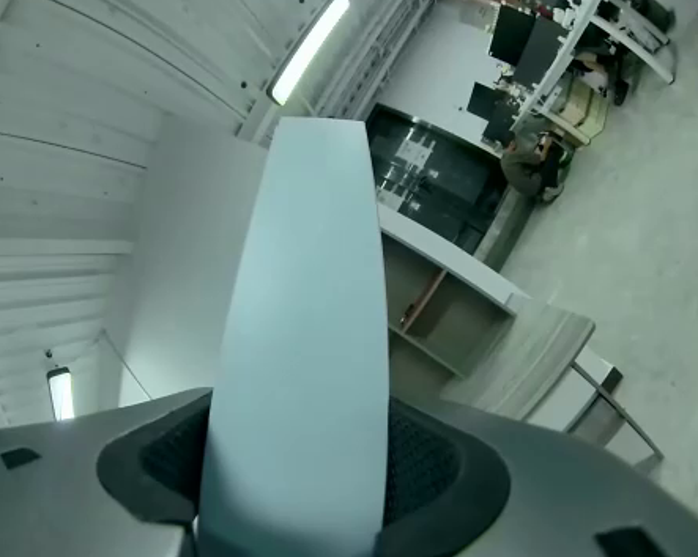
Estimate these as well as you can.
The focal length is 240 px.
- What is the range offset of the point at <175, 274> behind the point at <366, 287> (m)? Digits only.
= 1.083
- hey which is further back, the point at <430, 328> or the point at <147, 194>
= point at <147, 194>
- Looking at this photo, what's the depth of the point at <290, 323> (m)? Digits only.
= 0.087
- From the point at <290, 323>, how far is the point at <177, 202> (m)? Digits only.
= 1.523
